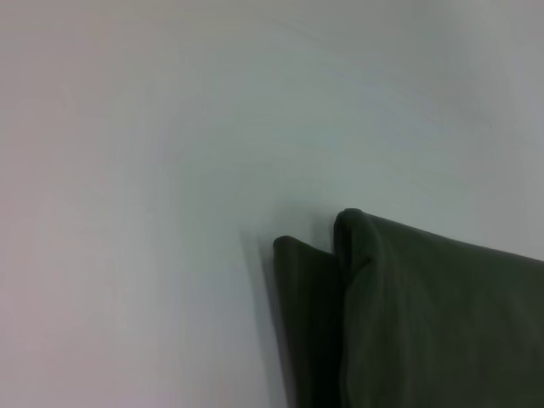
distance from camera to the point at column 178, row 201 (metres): 0.237
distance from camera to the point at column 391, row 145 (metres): 0.366
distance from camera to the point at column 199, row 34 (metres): 0.314
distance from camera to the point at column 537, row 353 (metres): 0.299
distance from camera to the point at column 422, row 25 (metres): 0.524
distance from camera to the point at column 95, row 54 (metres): 0.258
